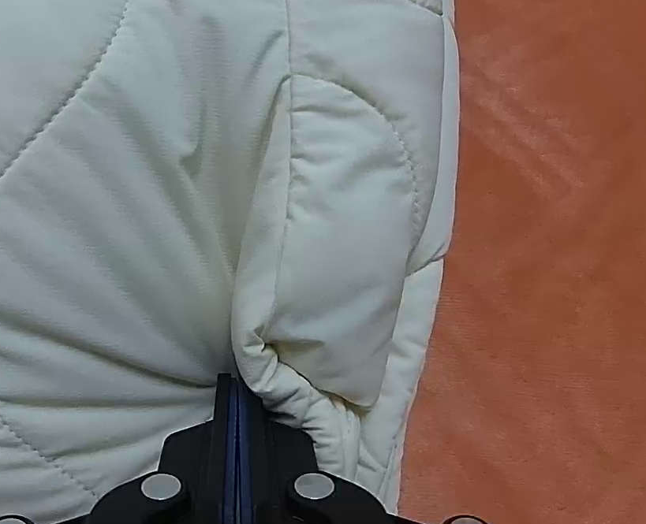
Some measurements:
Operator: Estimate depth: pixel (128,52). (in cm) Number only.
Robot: 9
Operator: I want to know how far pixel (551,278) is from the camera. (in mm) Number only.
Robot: 169
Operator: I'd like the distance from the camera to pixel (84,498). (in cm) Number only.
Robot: 10
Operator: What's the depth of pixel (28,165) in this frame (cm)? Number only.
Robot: 9
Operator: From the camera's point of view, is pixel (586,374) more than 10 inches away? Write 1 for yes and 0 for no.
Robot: 0
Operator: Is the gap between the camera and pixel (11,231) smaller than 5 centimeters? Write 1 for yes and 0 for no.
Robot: 0
